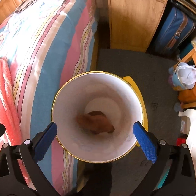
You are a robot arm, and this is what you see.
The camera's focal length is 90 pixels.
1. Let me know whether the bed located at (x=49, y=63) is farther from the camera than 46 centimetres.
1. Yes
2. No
2
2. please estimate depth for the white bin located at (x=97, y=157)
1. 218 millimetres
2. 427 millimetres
1
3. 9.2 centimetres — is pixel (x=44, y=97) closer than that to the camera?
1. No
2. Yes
1
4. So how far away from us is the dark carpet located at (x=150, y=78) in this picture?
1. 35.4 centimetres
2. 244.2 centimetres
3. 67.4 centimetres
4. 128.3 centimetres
3
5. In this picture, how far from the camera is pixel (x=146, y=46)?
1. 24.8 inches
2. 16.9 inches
1
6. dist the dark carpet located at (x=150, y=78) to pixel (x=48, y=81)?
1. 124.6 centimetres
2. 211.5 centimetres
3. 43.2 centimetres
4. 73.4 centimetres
4
